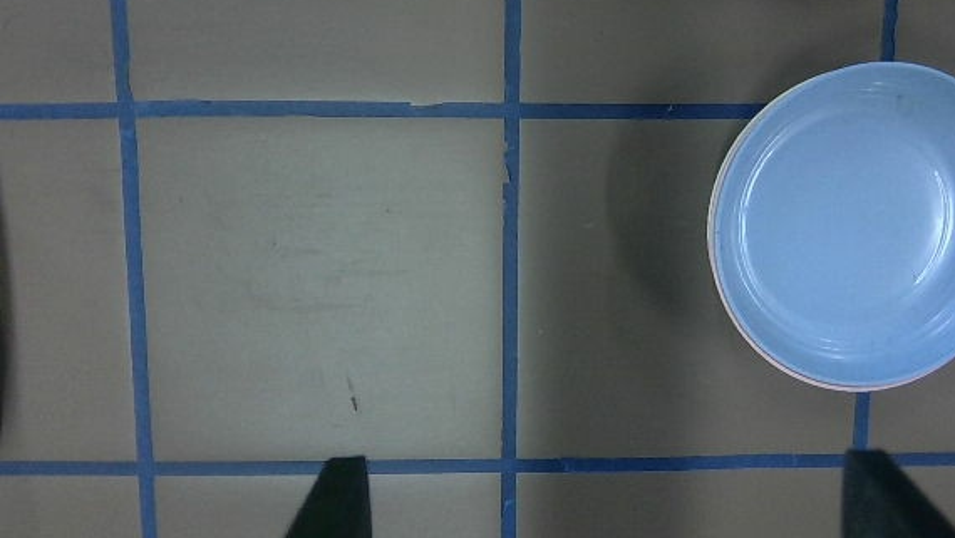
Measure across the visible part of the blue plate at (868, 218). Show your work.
Real size ≈ 20.2 cm
Opposite edges: (800, 84), (940, 364)
Apparent size = √((940 - 800)² + (364 - 84)²) = 313 px
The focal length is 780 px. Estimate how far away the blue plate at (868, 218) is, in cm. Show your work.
Distance from the camera = focal length × real size / apparent size = 780 × 20.2 / 313 = 50.3 cm
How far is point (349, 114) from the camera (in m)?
0.494
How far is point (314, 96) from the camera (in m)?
0.492
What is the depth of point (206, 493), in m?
0.523
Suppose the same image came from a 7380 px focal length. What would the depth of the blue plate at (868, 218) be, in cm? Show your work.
Distance from the camera = focal length × real size / apparent size = 7380 × 20.2 / 313 = 476.3 cm
